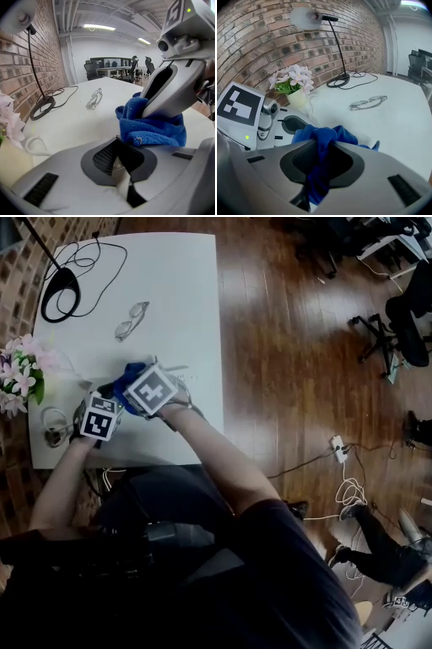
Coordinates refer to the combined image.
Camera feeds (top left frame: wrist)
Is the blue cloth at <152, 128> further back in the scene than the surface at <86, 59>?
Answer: No.
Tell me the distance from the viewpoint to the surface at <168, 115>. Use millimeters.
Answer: It's about 53 mm away.
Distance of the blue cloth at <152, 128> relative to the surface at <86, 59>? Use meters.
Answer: About 3.88 m, straight-line.
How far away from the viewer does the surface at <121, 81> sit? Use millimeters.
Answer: Estimated at 426 mm.
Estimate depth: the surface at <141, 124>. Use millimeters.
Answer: Somewhere near 63 mm.
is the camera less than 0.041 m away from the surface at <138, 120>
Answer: No.
